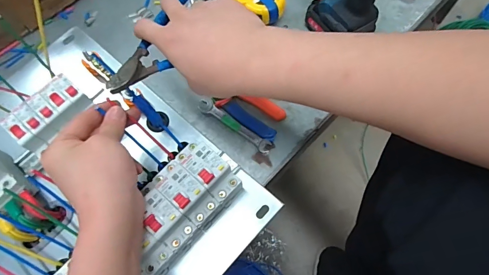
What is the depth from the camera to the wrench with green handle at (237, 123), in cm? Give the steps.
Edges: (203, 98), (274, 148)
True span across the line of sight ≈ 12.0 cm
Apparent span = √((274 - 203)² + (148 - 98)²) = 87 px
Focal length ≈ 330 px
Distance = focal length · true span / apparent span = 330 · 12.0 / 87 = 45.5 cm
